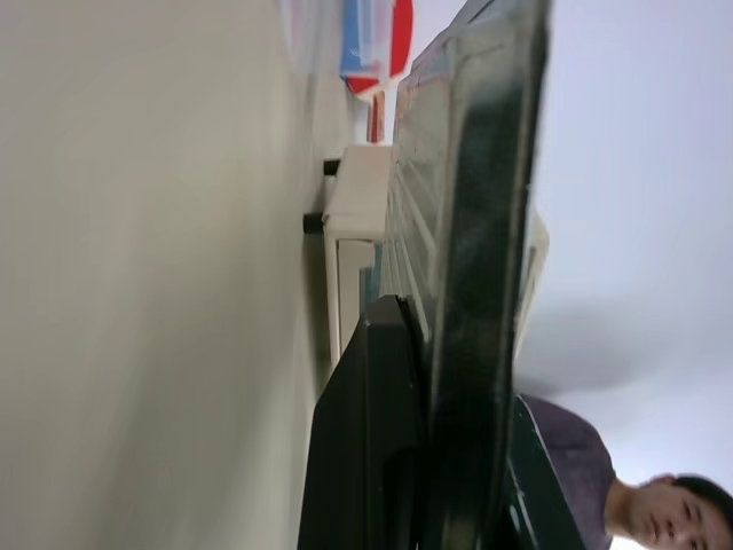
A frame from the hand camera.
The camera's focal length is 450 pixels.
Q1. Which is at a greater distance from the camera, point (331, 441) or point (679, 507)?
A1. Point (679, 507)

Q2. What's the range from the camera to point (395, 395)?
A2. 6.3 cm

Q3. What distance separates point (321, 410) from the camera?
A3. 6.5 cm

